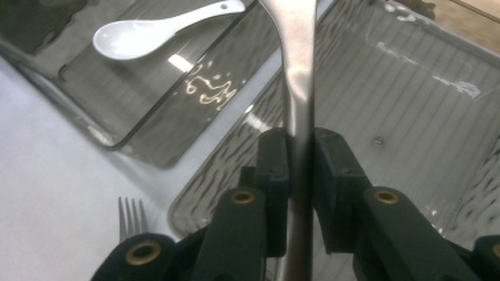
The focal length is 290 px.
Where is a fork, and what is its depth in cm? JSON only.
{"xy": [133, 223], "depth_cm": 22.2}
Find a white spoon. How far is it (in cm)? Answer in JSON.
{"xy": [125, 40], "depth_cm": 24.8}
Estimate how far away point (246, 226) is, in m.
0.058
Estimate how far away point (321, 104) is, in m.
0.242
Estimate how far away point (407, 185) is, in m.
0.220
